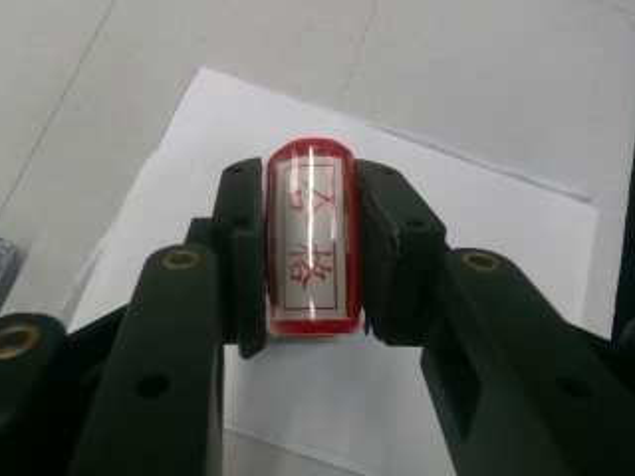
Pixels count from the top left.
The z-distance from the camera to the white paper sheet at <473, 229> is 15 cm.
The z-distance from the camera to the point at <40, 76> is 14 cm.
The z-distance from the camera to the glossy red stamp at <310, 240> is 10 cm.
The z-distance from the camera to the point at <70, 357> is 6 cm.
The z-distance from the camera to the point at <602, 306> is 15 cm.
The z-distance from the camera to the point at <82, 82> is 14 cm.
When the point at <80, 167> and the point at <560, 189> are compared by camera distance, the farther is the point at <560, 189>.
